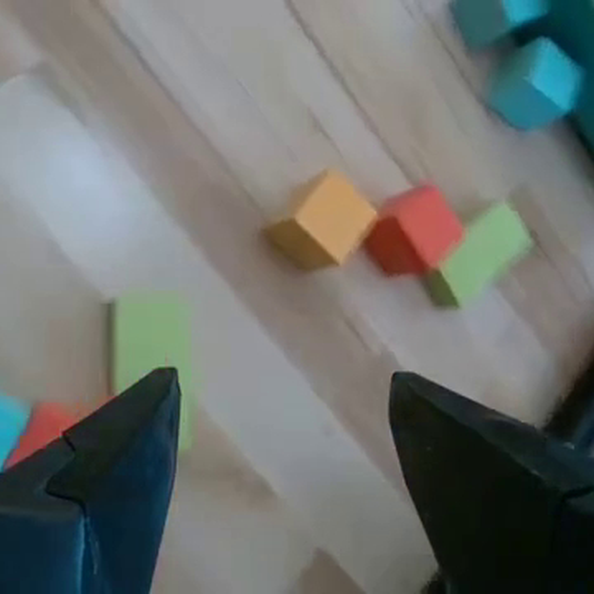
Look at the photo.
- Which way — right or left — should the gripper move to back off from the green bar?
a. right
b. left
- a
- The orange cube at (325, 218) and the red cube at (413, 230): which one is farther from the gripper's fingertips?
a. the red cube
b. the orange cube
- a
- Regarding the picture, is the orange cube at (325, 218) down or up from the green bar?
a. up
b. down
- a
